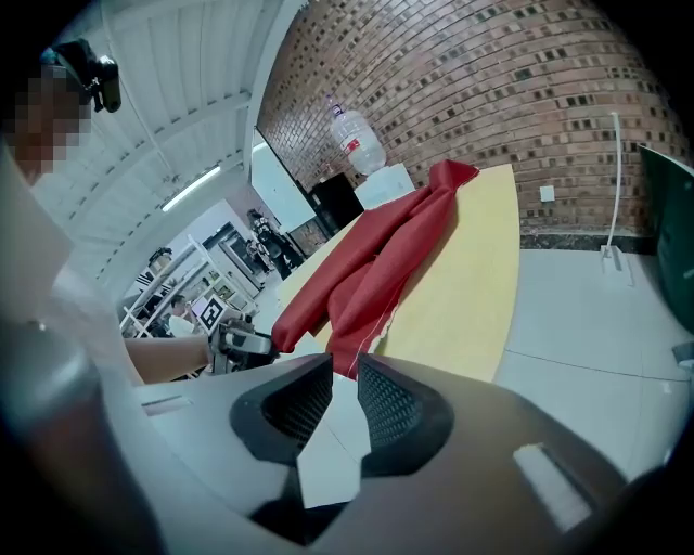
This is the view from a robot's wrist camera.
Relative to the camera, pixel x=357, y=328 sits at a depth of 161 millimeters.
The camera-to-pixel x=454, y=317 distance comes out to 130 millimeters.
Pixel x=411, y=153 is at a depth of 980 millimeters.
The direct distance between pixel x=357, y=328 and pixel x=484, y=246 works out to 183 millimeters.
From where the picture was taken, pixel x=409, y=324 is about 151 millimeters away.
